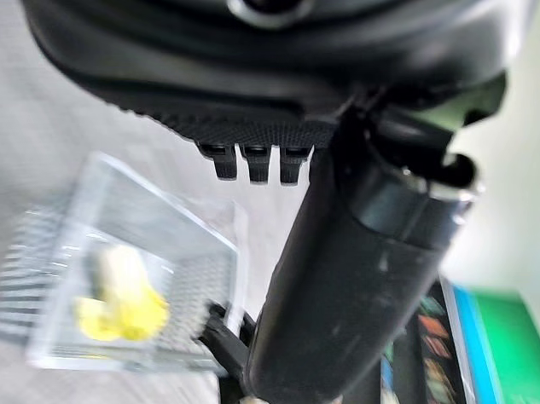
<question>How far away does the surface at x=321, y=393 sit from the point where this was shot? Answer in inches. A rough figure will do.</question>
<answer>4</answer>
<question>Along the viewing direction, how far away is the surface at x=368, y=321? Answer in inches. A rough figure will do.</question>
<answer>3</answer>
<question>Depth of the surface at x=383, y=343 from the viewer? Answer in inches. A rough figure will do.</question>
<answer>3</answer>
